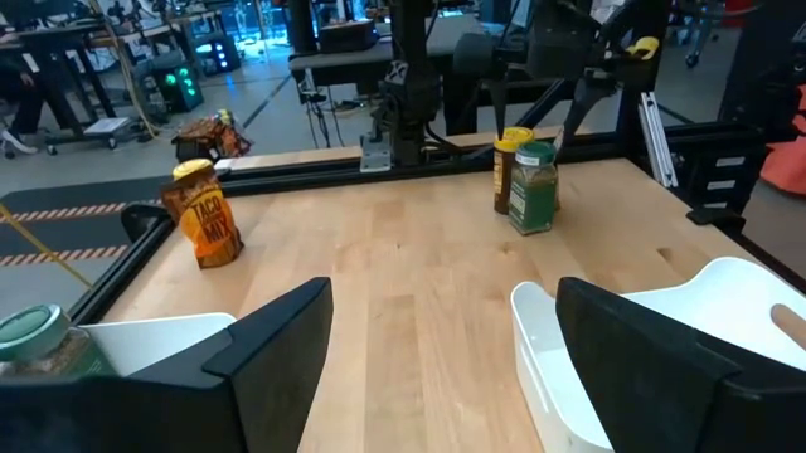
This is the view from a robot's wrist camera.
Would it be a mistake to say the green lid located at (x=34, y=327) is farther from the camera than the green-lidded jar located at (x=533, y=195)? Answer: Yes.
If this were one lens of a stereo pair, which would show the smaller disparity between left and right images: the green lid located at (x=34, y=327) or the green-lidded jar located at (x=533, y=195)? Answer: The green-lidded jar.
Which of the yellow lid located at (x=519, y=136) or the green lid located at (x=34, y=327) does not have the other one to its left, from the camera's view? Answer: The green lid.
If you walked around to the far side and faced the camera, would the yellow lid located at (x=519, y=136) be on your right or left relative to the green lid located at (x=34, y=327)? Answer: Left.
